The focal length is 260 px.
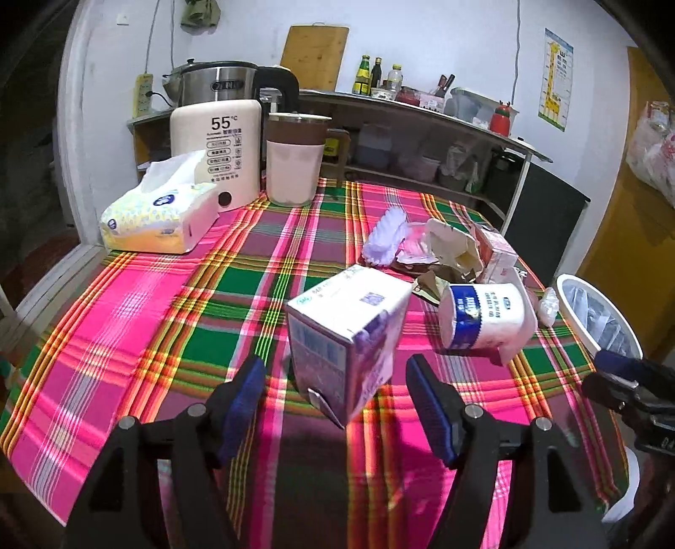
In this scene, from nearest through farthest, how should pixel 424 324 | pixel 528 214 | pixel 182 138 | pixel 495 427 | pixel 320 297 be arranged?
pixel 495 427, pixel 320 297, pixel 424 324, pixel 182 138, pixel 528 214

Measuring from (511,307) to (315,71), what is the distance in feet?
4.322

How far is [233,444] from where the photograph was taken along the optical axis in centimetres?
7.0

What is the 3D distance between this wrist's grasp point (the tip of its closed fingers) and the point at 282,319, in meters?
0.074

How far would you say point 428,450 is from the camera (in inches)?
4.84

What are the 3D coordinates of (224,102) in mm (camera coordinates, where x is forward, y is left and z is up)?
(242, 138, 236)

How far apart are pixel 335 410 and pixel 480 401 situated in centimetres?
10.7

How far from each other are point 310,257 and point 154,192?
0.198m

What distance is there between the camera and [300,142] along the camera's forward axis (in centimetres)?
30.0

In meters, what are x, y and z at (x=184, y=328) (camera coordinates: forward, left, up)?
(0.169, 0.111, -0.029)

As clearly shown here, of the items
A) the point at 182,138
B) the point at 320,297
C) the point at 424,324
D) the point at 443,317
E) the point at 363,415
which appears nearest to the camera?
the point at 320,297

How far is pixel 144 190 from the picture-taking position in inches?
9.15

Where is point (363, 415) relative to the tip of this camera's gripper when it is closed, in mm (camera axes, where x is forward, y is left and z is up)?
(9, -18, -39)

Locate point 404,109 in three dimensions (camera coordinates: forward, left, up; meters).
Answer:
(0.723, -0.249, 0.632)

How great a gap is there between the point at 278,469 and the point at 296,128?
1.151 feet

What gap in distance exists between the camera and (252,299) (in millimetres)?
204

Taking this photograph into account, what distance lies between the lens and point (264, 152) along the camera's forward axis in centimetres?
34.7

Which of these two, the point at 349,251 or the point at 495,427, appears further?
the point at 349,251

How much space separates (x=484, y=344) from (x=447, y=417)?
4.68 inches

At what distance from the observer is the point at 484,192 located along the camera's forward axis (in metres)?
1.124

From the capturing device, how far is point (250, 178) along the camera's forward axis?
333 mm

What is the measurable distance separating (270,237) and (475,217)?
15.77 inches

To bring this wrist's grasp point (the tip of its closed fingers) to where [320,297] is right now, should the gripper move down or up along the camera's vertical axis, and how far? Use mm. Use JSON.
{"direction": "up", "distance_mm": 31}

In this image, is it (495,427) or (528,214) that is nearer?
(495,427)

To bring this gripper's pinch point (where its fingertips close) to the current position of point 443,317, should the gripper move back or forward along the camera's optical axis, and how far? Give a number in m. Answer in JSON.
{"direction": "forward", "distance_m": 0.055}

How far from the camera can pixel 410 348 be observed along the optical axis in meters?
0.184

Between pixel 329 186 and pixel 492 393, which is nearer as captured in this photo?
pixel 492 393
